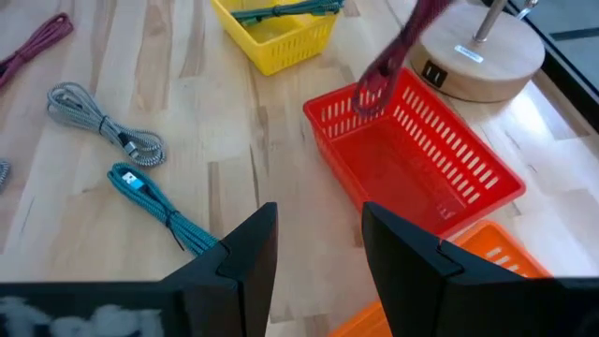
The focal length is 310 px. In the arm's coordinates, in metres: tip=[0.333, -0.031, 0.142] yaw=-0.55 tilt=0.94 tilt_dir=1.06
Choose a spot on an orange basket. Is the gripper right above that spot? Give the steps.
Orange basket: pixel (488, 241)
Spot straight below the gripper: (324, 298)
Gap right in the picture ≈ 0.115 m
Gap up in the picture ≈ 0.027 m
Picture right, in the arm's axes = (cos(yaw), sin(yaw)) = (cos(-0.55), sin(-0.55)) = (0.853, -0.523)
Picture up, in the arm's axes = (-sin(yaw), cos(yaw)) = (0.523, 0.853)
Move = gap right * picture right + gap up * picture up = 0.115 * (0.853, -0.523) + 0.027 * (0.523, 0.853) = (0.112, -0.037) m
Target = tip + move = (0.333, -0.031) + (0.112, -0.037) = (0.445, -0.068) m
Length of the move = sqrt(0.112^2 + (-0.037)^2) = 0.118 m
Lined up (within 0.02 m)? 0.118 >= 0.02, so no
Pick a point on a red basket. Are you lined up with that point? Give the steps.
Red basket: pixel (410, 162)
Spot straight below the gripper: (324, 298)
Gap right in the picture ≈ 0.090 m
Gap up in the picture ≈ 0.122 m
Picture right, in the arm's axes = (cos(yaw), sin(yaw)) = (cos(-0.55), sin(-0.55)) = (0.853, -0.523)
Picture up, in the arm's axes = (-sin(yaw), cos(yaw)) = (0.523, 0.853)
Move = gap right * picture right + gap up * picture up = 0.090 * (0.853, -0.523) + 0.122 * (0.523, 0.853) = (0.141, 0.057) m
Target = tip + move = (0.333, -0.031) + (0.141, 0.057) = (0.474, 0.026) m
Length of the move = sqrt(0.141^2 + 0.057^2) = 0.152 m
Lined up (within 0.02 m)? 0.152 >= 0.02, so no
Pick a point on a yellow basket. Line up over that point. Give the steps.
Yellow basket: pixel (284, 40)
Spot straight below the gripper: (324, 298)
Gap right in the picture ≈ -0.031 m
Gap up in the picture ≈ 0.248 m
Picture right, in the arm's axes = (cos(yaw), sin(yaw)) = (cos(-0.55), sin(-0.55)) = (0.853, -0.523)
Picture up, in the arm's axes = (-sin(yaw), cos(yaw)) = (0.523, 0.853)
Move = gap right * picture right + gap up * picture up = -0.031 * (0.853, -0.523) + 0.248 * (0.523, 0.853) = (0.103, 0.228) m
Target = tip + move = (0.333, -0.031) + (0.103, 0.228) = (0.436, 0.197) m
Length of the move = sqrt(0.103^2 + 0.228^2) = 0.250 m
Lined up before moving (within 0.02 m)? 0.250 >= 0.02, so no
